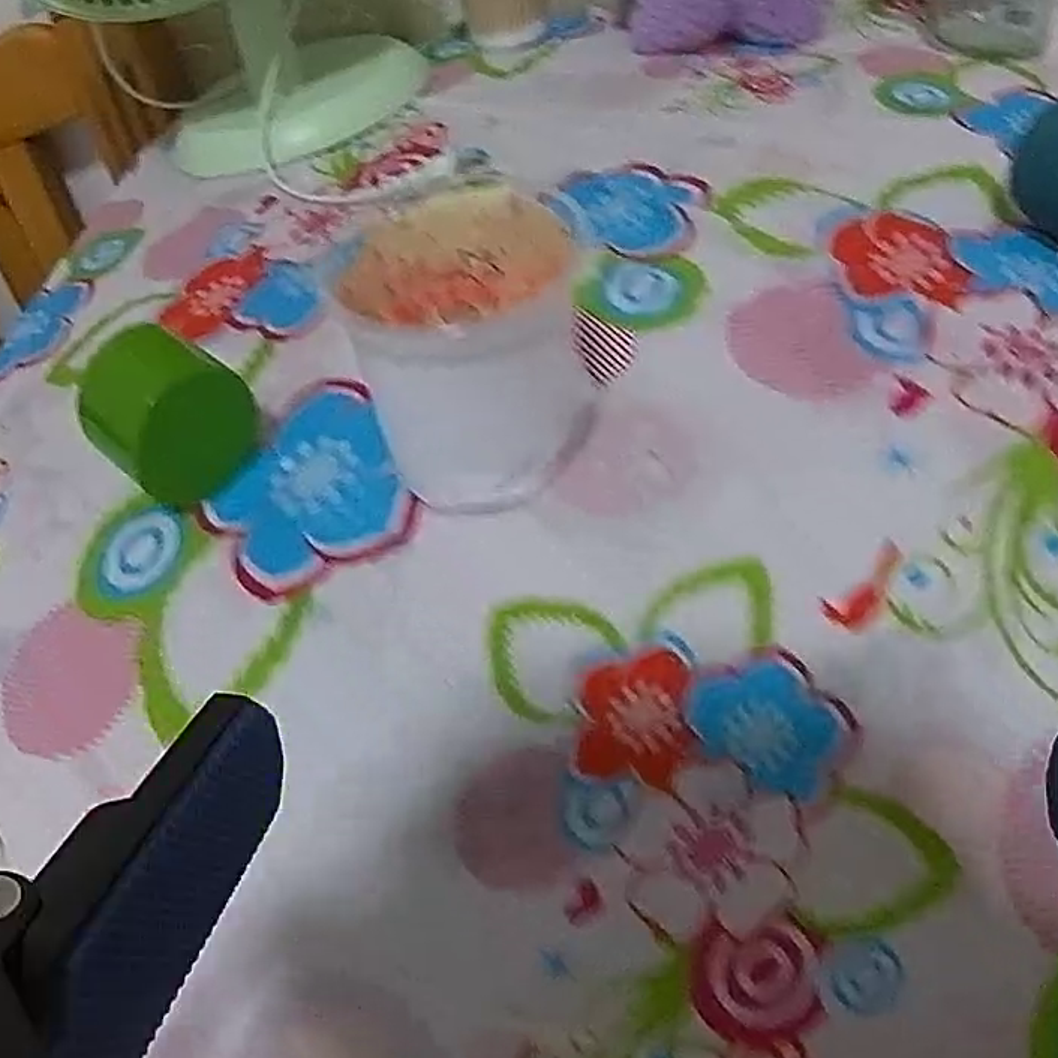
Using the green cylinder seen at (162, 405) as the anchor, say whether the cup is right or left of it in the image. right
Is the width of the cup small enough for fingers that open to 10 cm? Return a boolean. True
